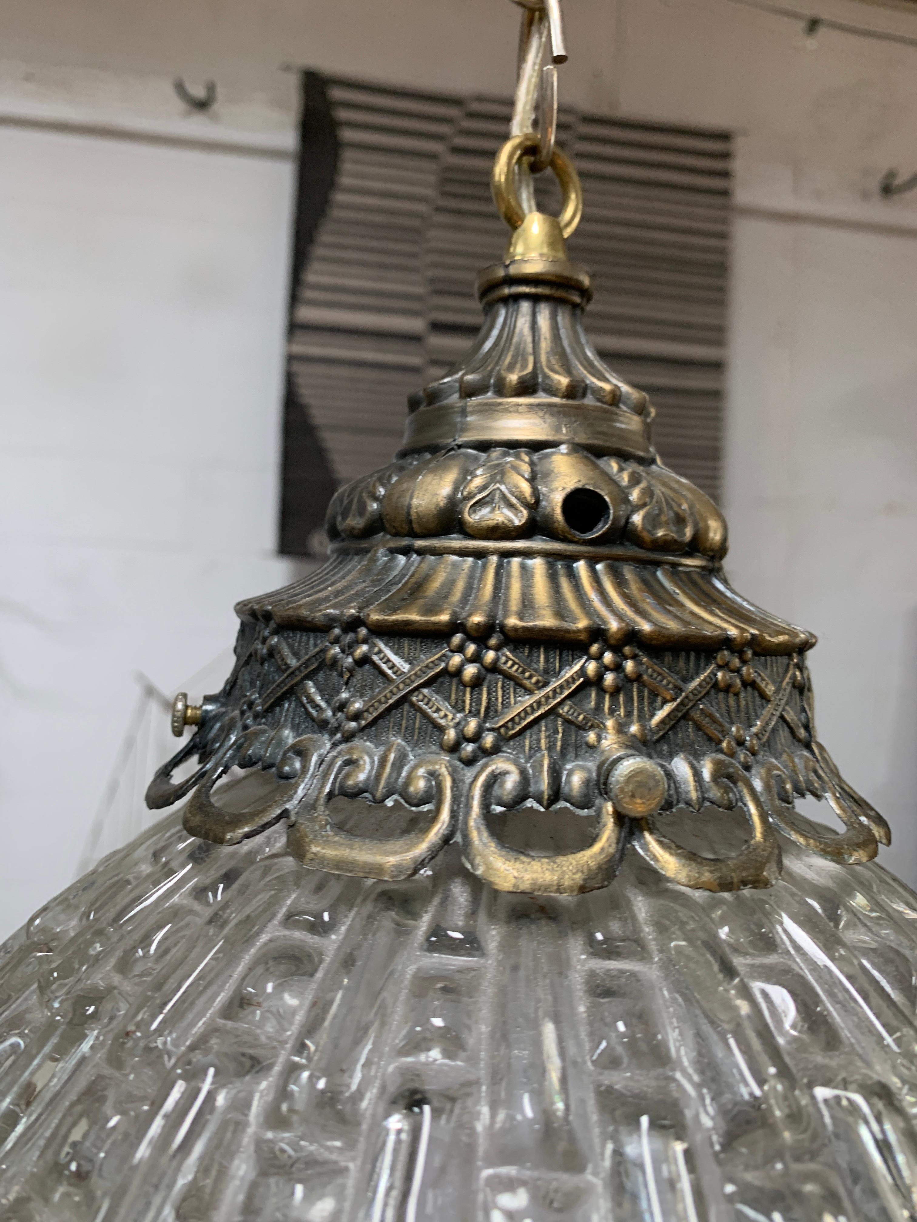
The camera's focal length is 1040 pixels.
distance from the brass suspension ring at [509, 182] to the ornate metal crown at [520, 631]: 119 mm
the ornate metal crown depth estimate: 204 mm
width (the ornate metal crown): 153 mm
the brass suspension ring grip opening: 25 mm
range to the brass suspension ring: 253 mm
